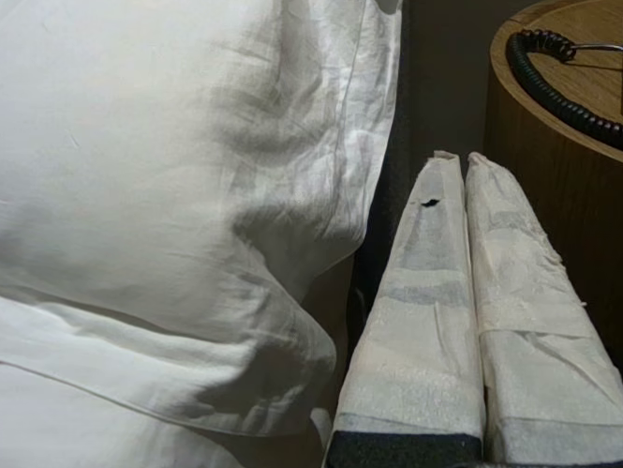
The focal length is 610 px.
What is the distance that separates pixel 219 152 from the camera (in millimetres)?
333

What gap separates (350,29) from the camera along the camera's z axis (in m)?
0.460

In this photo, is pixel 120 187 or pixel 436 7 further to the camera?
pixel 436 7

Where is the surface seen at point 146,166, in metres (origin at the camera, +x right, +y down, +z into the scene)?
(-0.080, -0.034, 0.319)

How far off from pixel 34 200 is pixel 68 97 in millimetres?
59

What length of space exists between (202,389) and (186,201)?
0.299 feet

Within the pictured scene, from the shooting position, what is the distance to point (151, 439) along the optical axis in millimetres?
290

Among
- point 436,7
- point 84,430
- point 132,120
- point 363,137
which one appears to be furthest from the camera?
point 436,7

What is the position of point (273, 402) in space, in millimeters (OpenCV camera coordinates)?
(-19, 92, 346)

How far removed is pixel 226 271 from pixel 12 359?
10.2 centimetres

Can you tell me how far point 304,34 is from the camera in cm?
44.7

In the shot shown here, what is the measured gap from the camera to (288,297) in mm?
347

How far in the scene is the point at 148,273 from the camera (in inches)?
12.12

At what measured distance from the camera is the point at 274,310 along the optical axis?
0.330 m

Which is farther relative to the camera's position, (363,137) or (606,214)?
(363,137)

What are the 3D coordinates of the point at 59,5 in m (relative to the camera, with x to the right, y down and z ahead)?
(-0.147, -0.136, 0.380)

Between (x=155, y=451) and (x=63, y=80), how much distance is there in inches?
7.75

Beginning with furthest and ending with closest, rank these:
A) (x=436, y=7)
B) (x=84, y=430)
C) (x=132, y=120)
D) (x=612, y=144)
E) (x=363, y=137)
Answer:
(x=436, y=7) → (x=363, y=137) → (x=612, y=144) → (x=132, y=120) → (x=84, y=430)

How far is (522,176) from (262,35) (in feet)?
0.701

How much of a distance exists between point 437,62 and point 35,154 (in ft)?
1.943

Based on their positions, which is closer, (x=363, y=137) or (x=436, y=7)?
(x=363, y=137)

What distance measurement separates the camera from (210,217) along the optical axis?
1.029 ft

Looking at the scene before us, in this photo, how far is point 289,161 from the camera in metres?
0.387
